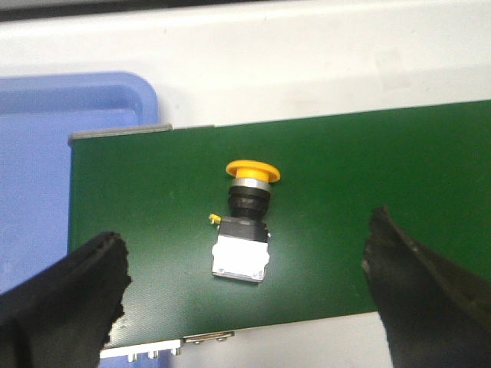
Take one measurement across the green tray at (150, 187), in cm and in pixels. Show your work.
Actual size ≈ 14.5 cm
Edges: (275, 122), (294, 320)
Apparent size = √((294 - 275)² + (320 - 122)²) = 199 px
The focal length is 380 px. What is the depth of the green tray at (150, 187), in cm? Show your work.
Distance = focal length × actual size / apparent size = 380 × 14.5 / 199 = 27.7 cm
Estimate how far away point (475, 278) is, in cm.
7.7
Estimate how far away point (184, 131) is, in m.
0.292
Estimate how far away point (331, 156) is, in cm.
28.9
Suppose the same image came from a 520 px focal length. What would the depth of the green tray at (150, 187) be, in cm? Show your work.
Distance = focal length × actual size / apparent size = 520 × 14.5 / 199 = 37.9 cm
